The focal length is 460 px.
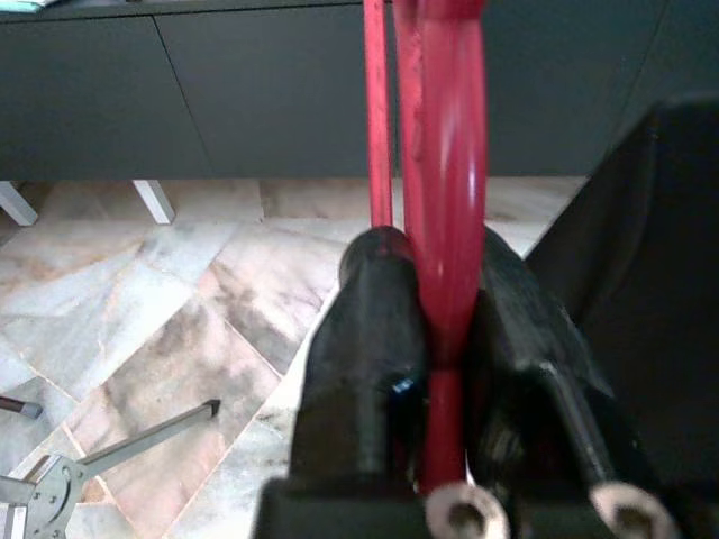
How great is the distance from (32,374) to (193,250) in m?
0.431

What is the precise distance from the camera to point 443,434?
66 mm

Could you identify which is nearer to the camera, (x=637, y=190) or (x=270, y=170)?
(x=637, y=190)

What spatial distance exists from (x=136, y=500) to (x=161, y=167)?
629 millimetres

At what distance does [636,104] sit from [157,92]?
829mm

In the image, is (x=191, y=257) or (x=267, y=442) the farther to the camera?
(x=191, y=257)

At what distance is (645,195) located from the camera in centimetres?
20.5

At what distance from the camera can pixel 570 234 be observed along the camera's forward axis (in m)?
0.253

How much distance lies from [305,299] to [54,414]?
1.768 feet

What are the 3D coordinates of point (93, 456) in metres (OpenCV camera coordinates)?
(-0.333, 0.243, 0.574)

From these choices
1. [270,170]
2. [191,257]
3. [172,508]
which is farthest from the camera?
[191,257]

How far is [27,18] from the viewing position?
753mm

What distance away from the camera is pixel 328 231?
119.6 centimetres

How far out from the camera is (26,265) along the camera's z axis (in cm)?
119.2

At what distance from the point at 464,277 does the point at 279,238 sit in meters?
1.154

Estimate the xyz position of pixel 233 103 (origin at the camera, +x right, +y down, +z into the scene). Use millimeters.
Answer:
(-231, -289, 838)

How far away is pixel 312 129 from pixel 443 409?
84.8cm

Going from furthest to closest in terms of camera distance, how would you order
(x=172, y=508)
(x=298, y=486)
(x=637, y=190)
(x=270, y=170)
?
1. (x=270, y=170)
2. (x=172, y=508)
3. (x=637, y=190)
4. (x=298, y=486)

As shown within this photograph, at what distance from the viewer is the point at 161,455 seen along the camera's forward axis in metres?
0.823

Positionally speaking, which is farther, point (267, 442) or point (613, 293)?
point (267, 442)

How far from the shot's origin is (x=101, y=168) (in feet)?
3.198

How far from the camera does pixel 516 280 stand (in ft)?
0.215

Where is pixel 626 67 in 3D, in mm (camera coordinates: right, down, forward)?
(416, -303, 716)
